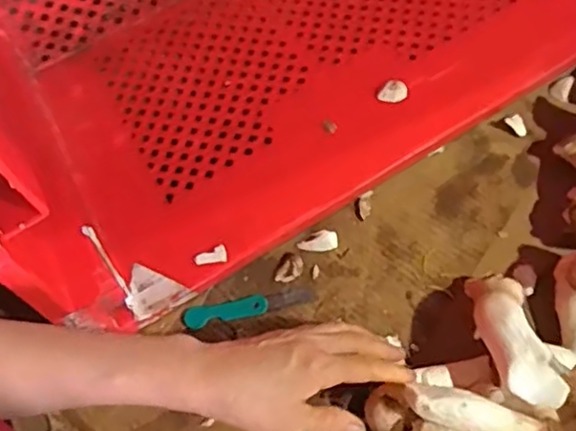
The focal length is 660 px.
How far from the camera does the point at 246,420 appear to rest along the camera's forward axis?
17.01 inches

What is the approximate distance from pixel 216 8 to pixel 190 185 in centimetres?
21.7

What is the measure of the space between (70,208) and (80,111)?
0.111 m

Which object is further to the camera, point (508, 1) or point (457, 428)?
point (508, 1)

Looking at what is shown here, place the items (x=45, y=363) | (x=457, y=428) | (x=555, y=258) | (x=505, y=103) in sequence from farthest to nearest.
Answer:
1. (x=505, y=103)
2. (x=555, y=258)
3. (x=457, y=428)
4. (x=45, y=363)

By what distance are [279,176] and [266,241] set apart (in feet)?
0.220

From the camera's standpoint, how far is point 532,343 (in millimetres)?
468

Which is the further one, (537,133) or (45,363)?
(537,133)

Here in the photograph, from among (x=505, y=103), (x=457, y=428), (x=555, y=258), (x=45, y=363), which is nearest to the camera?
(x=45, y=363)

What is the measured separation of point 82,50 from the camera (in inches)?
27.52

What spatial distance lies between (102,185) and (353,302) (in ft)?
0.836

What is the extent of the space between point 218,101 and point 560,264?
0.350 meters

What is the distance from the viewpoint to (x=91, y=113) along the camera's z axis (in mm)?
654

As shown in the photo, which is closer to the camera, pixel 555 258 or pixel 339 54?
pixel 555 258

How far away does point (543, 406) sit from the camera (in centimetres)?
44.5

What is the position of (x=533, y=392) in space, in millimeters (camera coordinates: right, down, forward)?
(170, 123, 447)

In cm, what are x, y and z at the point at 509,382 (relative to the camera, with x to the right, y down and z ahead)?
(15.5, 11.8, 45.2)

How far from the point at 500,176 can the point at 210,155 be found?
0.890 feet

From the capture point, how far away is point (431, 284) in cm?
56.5

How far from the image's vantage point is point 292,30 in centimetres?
67.8

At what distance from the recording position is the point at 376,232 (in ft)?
1.924

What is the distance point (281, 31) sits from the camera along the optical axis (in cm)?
67.7

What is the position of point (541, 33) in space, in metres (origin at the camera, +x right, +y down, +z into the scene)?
(0.253, -0.182, 0.645)
